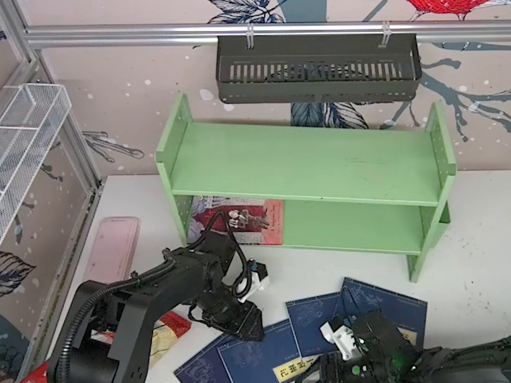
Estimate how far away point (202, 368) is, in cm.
88.8
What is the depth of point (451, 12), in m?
0.944
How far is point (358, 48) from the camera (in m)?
0.953
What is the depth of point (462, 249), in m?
1.082
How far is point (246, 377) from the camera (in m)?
0.865
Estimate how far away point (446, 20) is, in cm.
95.1
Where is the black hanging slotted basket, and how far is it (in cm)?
(251, 67), 95.3 cm
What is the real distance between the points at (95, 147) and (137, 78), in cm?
25.3
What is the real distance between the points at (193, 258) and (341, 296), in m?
0.381
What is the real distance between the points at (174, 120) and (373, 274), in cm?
54.2
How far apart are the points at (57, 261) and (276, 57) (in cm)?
71.8
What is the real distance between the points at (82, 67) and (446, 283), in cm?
94.2
